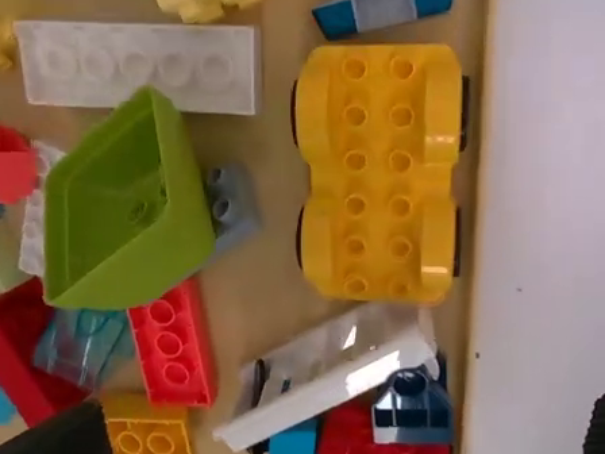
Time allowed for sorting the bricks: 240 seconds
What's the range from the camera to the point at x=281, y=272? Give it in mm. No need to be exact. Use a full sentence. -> The point at x=281, y=272 appears at a camera distance of 236 millimeters.
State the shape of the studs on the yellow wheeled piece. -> The studs are round.
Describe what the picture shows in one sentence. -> Colourful plastic building bricks and toy pieces, including a yellow wheeled base and a green open container, lie scattered on a tan surface beside a pale border.
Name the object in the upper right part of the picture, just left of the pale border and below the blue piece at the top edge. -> A yellow toy vehicle base with wheels
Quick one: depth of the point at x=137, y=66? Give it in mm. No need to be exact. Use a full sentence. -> The point at x=137, y=66 is at a depth of 208 millimeters.
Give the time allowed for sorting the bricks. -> The time allowed is 240 seconds.
